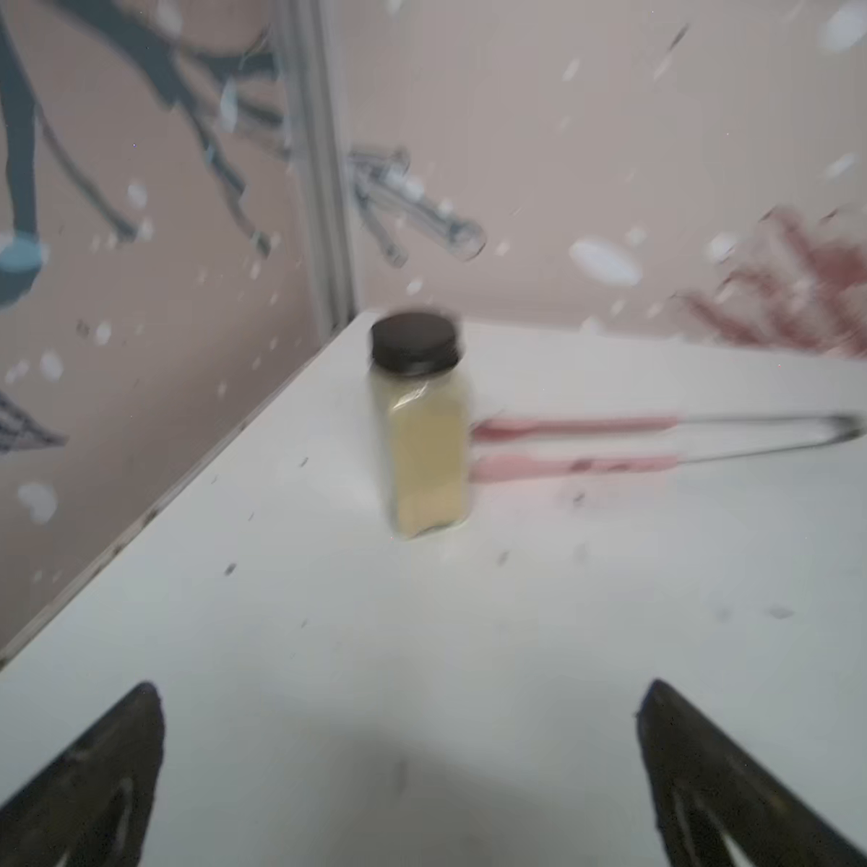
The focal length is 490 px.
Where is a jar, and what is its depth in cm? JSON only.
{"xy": [416, 353], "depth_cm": 21.9}
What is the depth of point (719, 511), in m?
0.264
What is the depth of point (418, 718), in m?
0.191
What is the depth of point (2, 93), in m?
0.247
